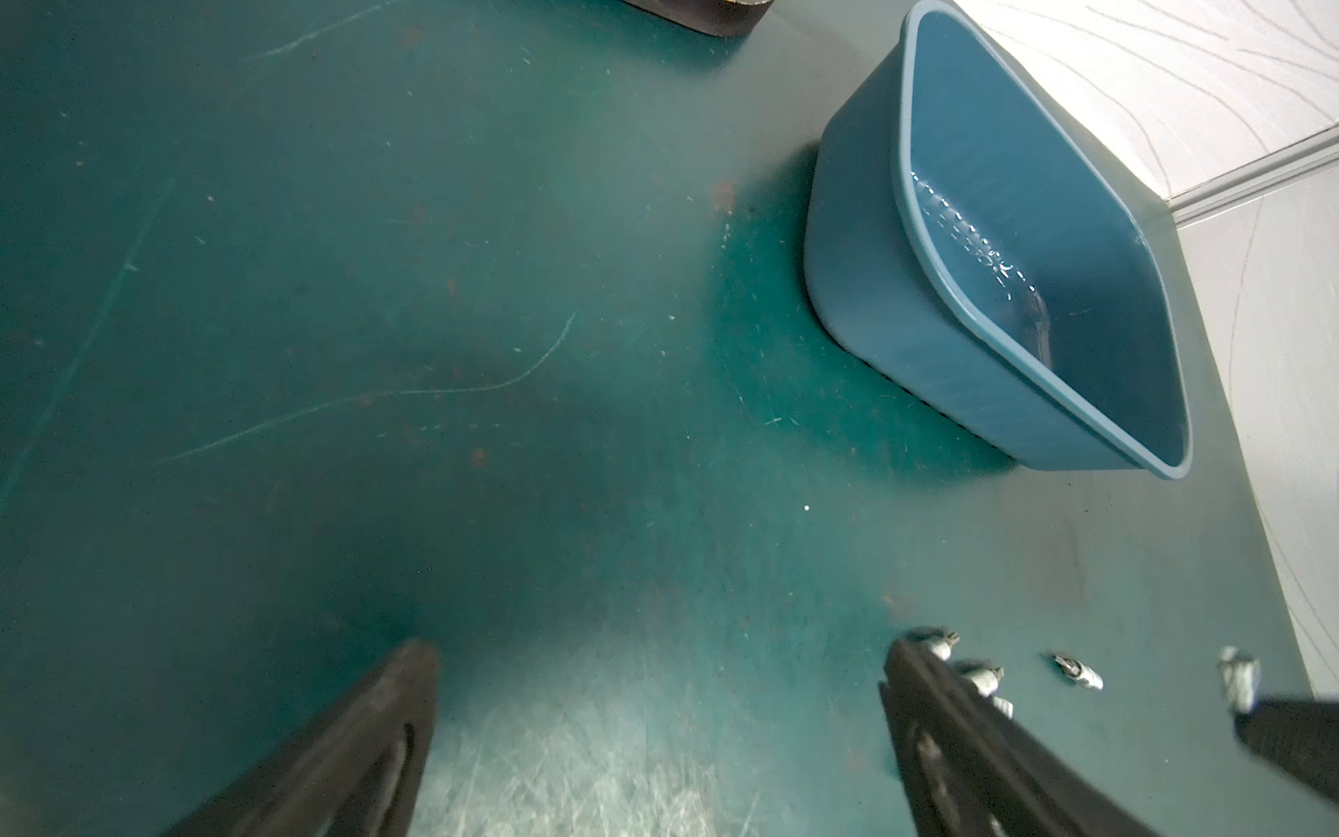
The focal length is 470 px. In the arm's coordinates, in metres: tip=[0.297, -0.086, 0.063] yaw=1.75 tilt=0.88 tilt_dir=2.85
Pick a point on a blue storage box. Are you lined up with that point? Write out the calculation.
Blue storage box: pixel (983, 277)
Going straight down, the gripper lands at: (579, 636)
Gap right in the image ≈ 0.254 m
Gap up in the image ≈ 0.180 m
Image right, in the arm's axes = (cos(yaw), sin(yaw)) = (cos(1.75), sin(1.75)) = (-0.178, 0.984)
Image up, in the arm's axes = (-sin(yaw), cos(yaw)) = (-0.984, -0.178)
Move = gap right × image right + gap up × image up = 0.254 × (-0.178, 0.984) + 0.180 × (-0.984, -0.178) = (-0.222, 0.218) m
Target = tip + move = (0.297, -0.086) + (-0.222, 0.218) = (0.075, 0.132) m
Distance to move = √((-0.222)² + 0.218²) = 0.311 m
Lined up (within 0.02 m)? 0.311 ≥ 0.02, so no
